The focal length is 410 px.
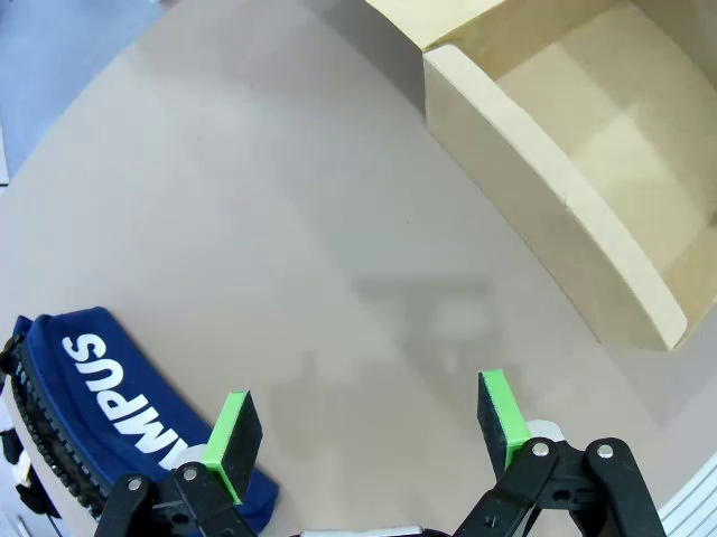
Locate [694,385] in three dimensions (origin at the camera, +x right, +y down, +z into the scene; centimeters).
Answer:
(23.4, 7.8, 20.7)

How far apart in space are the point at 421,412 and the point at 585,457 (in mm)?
154

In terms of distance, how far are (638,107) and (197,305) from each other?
0.352 meters

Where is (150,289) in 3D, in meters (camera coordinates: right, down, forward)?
(-0.156, 0.011, 0.274)

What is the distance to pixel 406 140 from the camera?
0.256 metres

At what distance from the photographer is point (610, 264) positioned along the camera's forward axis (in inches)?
5.99

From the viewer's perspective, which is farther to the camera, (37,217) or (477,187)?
(37,217)

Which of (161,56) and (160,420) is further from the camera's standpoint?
(161,56)

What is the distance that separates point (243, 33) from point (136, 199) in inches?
6.48

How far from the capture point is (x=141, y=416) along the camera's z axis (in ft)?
0.736

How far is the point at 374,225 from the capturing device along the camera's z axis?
25.3 centimetres

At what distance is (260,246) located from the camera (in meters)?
0.263

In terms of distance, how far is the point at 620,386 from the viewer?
0.218 meters

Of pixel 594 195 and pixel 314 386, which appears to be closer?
pixel 594 195

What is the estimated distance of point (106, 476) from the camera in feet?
0.520

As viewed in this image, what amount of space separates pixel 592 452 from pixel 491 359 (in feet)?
0.487

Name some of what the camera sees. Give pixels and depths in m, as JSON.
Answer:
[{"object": "pencil case", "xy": [106, 396], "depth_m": 0.215}]

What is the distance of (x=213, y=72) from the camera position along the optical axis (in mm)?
288
